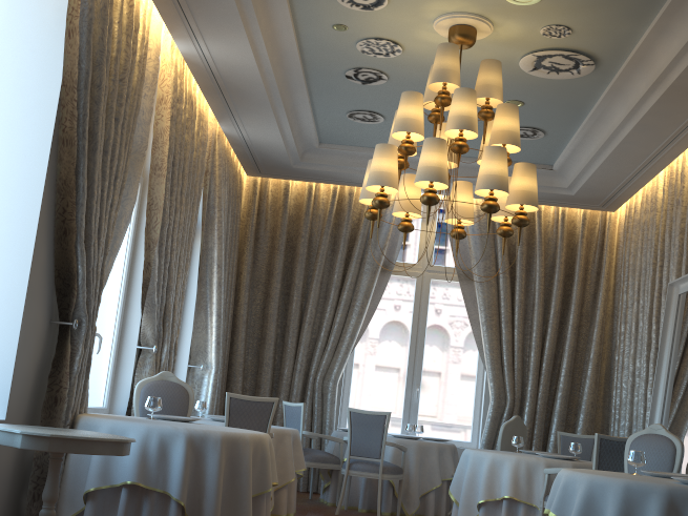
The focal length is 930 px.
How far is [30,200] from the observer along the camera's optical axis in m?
6.07

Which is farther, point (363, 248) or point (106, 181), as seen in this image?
point (363, 248)

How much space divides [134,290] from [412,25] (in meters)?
3.55

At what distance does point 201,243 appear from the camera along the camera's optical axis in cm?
1083

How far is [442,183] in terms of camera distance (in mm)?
6838

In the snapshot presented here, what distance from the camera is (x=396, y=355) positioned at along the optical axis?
19007mm

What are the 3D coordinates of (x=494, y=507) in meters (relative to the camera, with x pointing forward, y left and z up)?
(8.69, -1.40, -2.33)

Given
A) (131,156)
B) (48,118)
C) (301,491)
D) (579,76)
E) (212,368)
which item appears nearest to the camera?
(48,118)

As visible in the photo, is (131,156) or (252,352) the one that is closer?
(131,156)

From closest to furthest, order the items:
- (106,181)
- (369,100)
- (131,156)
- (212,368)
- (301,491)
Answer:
1. (106,181)
2. (131,156)
3. (369,100)
4. (212,368)
5. (301,491)

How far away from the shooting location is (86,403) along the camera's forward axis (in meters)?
6.83

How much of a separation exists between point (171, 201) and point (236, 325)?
3.70m

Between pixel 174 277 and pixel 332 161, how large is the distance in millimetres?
3467

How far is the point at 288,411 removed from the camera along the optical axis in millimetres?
10696

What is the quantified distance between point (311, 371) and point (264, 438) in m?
5.49

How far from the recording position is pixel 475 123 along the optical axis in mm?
7080

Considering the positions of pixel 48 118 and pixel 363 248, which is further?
pixel 363 248

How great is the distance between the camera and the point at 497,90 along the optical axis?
24.8 ft

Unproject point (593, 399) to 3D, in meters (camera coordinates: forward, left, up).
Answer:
(11.90, -3.20, -1.81)

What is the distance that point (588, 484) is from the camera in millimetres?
5842

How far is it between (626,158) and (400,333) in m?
9.63

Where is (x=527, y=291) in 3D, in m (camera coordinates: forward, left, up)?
(12.37, -2.44, -0.45)

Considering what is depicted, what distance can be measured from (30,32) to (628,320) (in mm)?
7927
